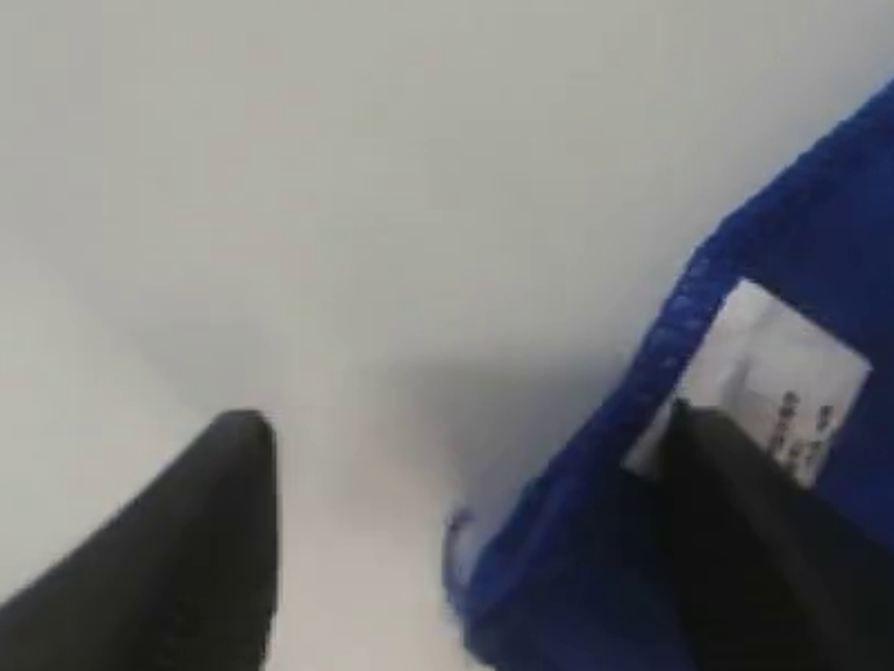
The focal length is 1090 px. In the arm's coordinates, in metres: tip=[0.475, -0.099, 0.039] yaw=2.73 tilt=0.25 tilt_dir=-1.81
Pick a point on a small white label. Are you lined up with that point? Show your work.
Small white label: pixel (783, 377)
Where the gripper would land: (477, 408)
Gap right in the picture: about 0.036 m
Gap up in the picture: about 0.009 m
Picture right, in the arm's axes = (cos(yaw), sin(yaw)) = (cos(2.73), sin(2.73)) = (-0.916, 0.400)
Picture up, in the arm's axes = (-sin(yaw), cos(yaw)) = (-0.400, -0.916)
Move = gap right * picture right + gap up * picture up = 0.036 * (-0.916, 0.400) + 0.009 * (-0.400, -0.916) = (-0.037, 0.006) m
Target = tip + move = (0.475, -0.099) + (-0.037, 0.006) = (0.438, -0.093) m
Distance to move = sqrt((-0.037)^2 + 0.006^2) = 0.037 m
Lined up (within 0.02 m)? 0.037 >= 0.02, so no
